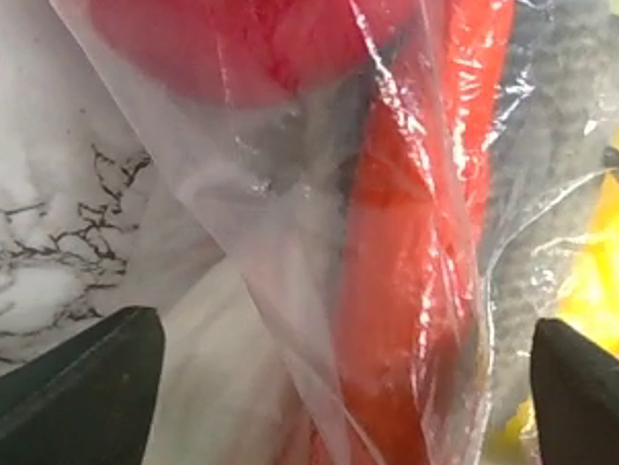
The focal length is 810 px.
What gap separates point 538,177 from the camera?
0.164m

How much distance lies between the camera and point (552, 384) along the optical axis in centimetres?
13.0

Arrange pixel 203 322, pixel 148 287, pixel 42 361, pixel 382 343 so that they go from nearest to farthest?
pixel 42 361
pixel 382 343
pixel 203 322
pixel 148 287

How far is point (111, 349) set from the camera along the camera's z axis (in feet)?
0.409

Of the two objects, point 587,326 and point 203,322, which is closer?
point 203,322

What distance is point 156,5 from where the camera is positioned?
4.82 inches

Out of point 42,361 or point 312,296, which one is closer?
point 42,361

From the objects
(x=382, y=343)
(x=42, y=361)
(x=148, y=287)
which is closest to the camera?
(x=42, y=361)

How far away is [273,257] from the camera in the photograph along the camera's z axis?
0.446ft

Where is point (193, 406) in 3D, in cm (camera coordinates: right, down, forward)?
(-2.2, 3.4, 15.7)

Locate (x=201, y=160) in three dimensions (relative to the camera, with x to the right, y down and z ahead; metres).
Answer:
(-0.017, -0.012, 0.132)

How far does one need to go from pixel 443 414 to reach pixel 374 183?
0.042 m

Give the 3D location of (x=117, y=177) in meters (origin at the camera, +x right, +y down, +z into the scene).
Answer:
(-0.043, -0.012, 0.185)

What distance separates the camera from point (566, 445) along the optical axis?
0.397 feet

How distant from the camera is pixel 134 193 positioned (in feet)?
0.615

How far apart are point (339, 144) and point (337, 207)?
0.036ft

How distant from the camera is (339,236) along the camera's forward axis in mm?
137

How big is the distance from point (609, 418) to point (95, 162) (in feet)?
0.409

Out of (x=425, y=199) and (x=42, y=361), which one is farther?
(x=425, y=199)

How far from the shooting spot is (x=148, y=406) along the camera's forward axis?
0.476ft

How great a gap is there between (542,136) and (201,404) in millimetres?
87

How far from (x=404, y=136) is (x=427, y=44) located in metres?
0.016
